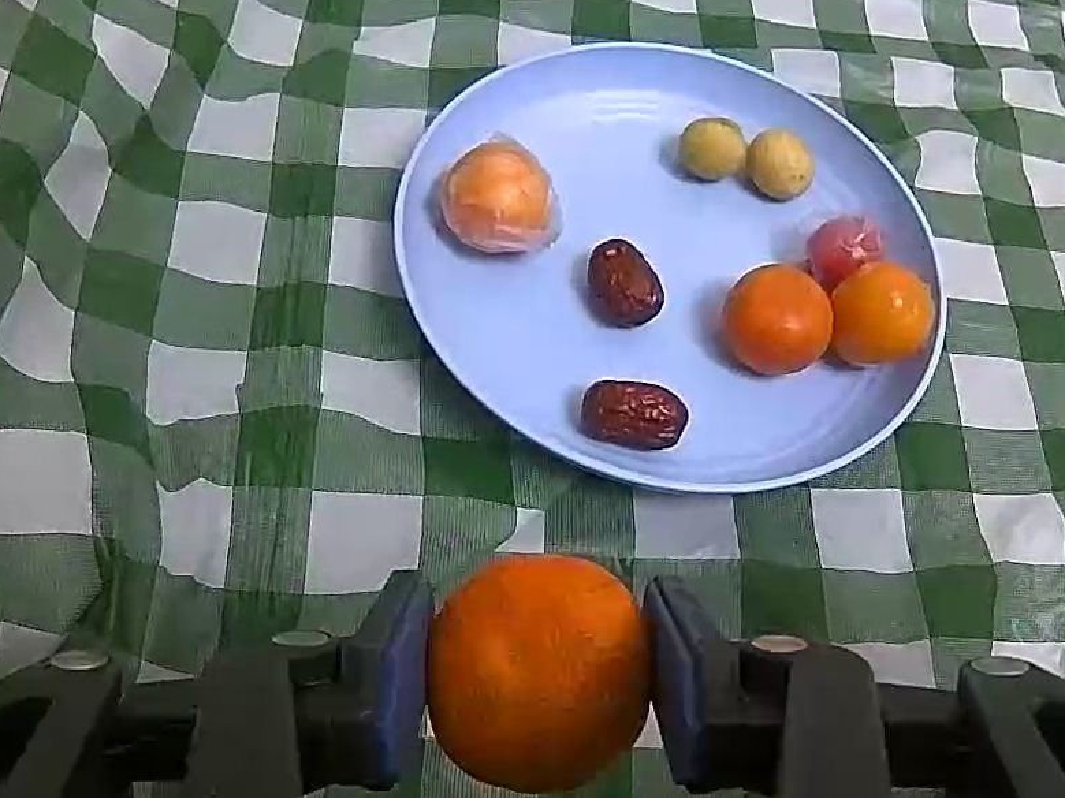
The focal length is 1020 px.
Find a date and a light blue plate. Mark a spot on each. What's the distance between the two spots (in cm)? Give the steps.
Date: at (639, 414), depth ≈ 31.2 cm
Light blue plate: at (600, 112), depth ≈ 39.5 cm
Difference in the image plane ≈ 11.4 cm
Depth difference = 39.5 - 31.2 = 8.3 cm
Total distance = √(difference in the image plane² + depth difference²) = √(11.4² + 8.3²) = 14.1 cm
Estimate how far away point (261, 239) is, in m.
0.34
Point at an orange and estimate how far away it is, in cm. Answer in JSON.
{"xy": [540, 648], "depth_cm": 12.3}
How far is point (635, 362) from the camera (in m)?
0.34
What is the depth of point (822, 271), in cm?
35.5
